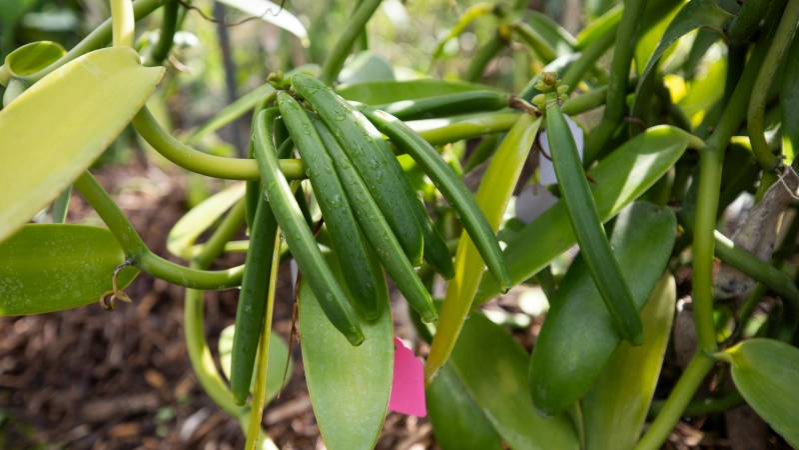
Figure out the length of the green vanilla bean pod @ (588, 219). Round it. approximately 15 centimeters
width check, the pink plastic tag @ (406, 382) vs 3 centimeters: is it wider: no
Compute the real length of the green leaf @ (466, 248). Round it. approximately 17 centimeters
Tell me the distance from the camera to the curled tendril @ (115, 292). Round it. approximately 47 centimeters
